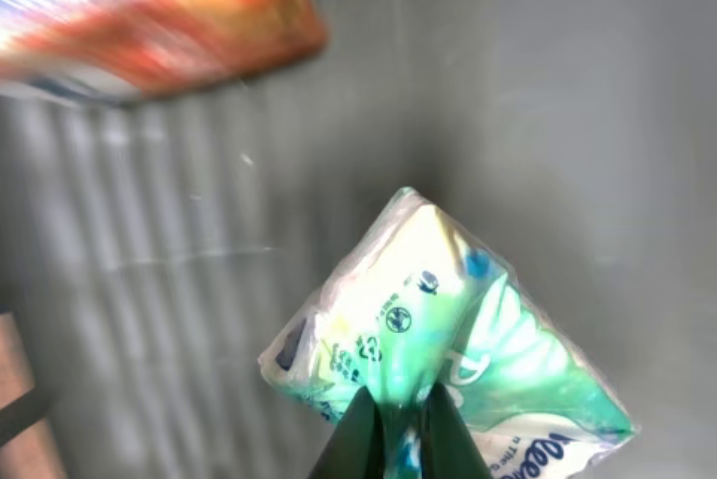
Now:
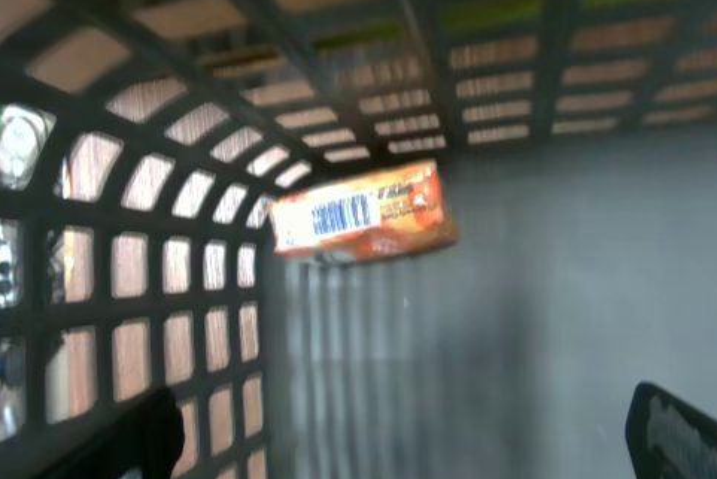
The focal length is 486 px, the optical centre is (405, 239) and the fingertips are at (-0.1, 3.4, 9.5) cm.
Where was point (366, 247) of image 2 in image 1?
[140, 57]
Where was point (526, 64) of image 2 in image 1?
out of view
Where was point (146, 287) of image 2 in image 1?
out of view
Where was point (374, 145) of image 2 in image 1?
out of view
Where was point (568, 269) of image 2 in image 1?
[517, 90]
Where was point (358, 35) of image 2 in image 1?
out of view
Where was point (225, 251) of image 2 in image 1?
out of view
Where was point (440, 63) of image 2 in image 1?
out of view
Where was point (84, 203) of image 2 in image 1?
out of view
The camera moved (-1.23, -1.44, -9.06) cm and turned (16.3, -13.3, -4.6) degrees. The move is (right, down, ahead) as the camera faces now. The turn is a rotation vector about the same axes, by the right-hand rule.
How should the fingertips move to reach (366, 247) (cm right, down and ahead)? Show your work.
In image 1: (140, 57)
Lens distortion: small
Without the rotation = (140, 57) rotated by (-16.3, 13.3, 4.6) degrees = (291, 199)
Shift in x = 291 - 366 = -75 px
Pixels from centre = 291 - 405 = -114 px
Depth = (focal length · move right - pixels from centre · move ahead) / shift = (486 · (-1.23) - (-114) · (-9.06)) / (-75) = (-597.78 - 1032.84) / (-75) = -1630.62 / (-75) = 21.7 cm
Right of the camera = (x - centre x) · depth / focal length = (366 - 405) · 21.7 / 486 = -1.7 cm
Down from the camera = (y - centre y) · depth / focal length = (247 - 239) · 21.7 / 486 = 0.4 cm
Offset = (right, down, depth) - fingertips = (-1.7, 0.4, 21.7) - (-0.1, 3.4, 9.5) = (-1.6, -3.0, 12.2) cm
Between the fingers? no
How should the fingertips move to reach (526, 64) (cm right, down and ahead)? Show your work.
In image 1: out of view, so can't triangulate
Depth by eye ≈ 15.4 cm
Right of the camera = (x - centre x) · depth / focal length = (526 - 405) · 15.4 / 486 = 3.8 cm
Down from the camera = (y - centre y) · depth / focal length = (64 - 239) · 15.4 / 486 = -5.5 cm
Offset = (right, down, depth) - fingertips = (3.8, -5.5, 15.4) - (-0.1, 3.4, 9.5) = (3.9, -8.9, 5.9) cm
Between the fingers? no
